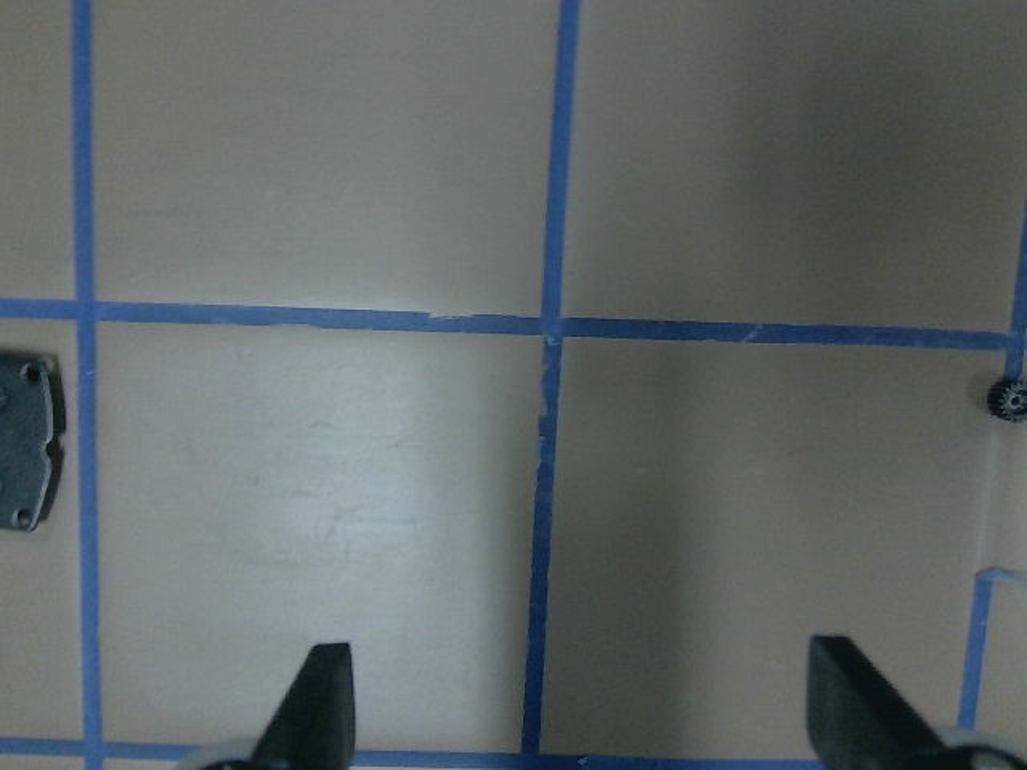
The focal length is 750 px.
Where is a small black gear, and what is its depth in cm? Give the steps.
Pixel: (1000, 400)
Endpoints: (1006, 379), (1006, 419)
Span in the image = 419 − 379 = 40 px
Physical span ≈ 2.1 cm
Distance = focal length × physical span ÷ span in the image = 750 × 2.1 ÷ 40 = 39.4 cm
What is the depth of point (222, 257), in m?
0.37
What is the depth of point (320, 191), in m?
0.37
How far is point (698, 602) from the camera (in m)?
0.41
